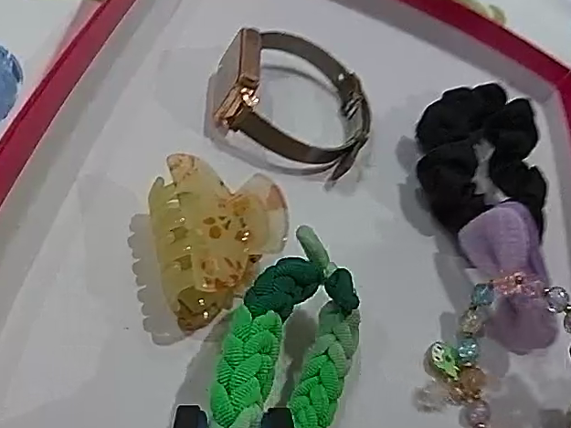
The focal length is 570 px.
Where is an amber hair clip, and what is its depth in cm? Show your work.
Pixel: (207, 253)
Edges: (181, 329), (227, 186)
Size in pixels = √((227 - 181)² + (329 - 186)²) = 150 px
Real size ≈ 4.0 cm
Depth = focal length · real size / size in pixels = 570 · 4.0 / 150 = 15.2 cm
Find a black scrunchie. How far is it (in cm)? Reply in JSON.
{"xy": [477, 152], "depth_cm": 20.1}
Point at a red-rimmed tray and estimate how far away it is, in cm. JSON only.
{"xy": [2, 193], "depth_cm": 13.9}
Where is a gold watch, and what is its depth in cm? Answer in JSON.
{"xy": [290, 107], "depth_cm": 20.2}
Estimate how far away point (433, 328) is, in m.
0.17
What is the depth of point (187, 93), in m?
0.19
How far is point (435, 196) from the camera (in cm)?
18.9
